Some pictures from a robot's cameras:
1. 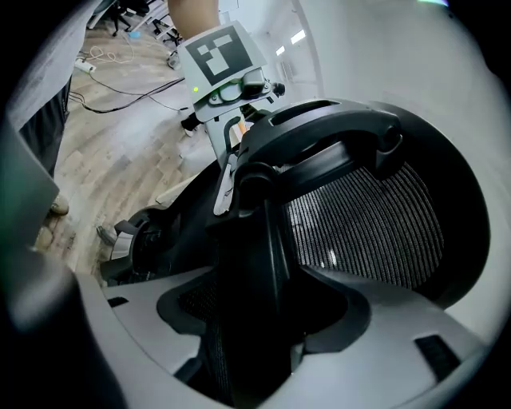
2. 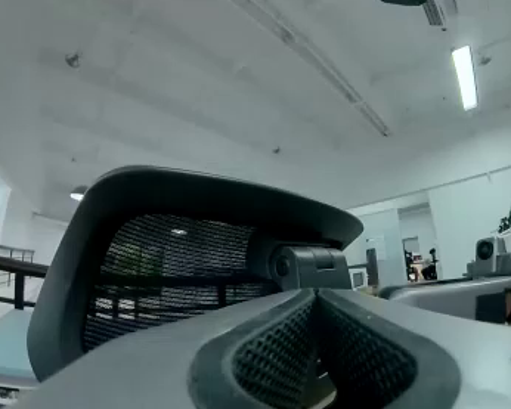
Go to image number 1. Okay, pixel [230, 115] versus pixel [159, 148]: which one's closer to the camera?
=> Pixel [230, 115].
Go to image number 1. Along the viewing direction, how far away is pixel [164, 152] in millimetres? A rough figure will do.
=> Estimated at 1292 mm.
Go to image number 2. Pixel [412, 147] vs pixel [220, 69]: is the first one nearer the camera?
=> no
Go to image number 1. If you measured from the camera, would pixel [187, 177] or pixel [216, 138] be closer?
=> pixel [216, 138]
